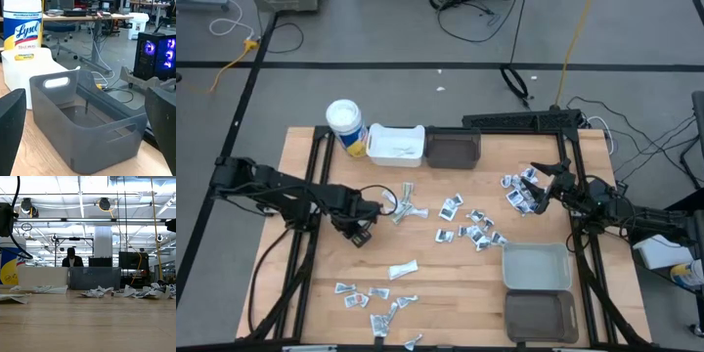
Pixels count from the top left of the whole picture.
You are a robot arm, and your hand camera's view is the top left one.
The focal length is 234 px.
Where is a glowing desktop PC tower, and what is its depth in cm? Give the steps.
Position in the image: (159, 54)
Edges: (155, 76), (161, 33)
Apparent size = √((161 − 155)² + (76 − 33)²) = 43 px
Actual size ≈ 45.5 cm
Distance from the camera = focal length × actual size / apparent size = 234 × 45.5 / 43 = 247.6 cm
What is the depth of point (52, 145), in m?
0.380
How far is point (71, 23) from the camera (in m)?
2.997
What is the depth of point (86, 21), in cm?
280.9
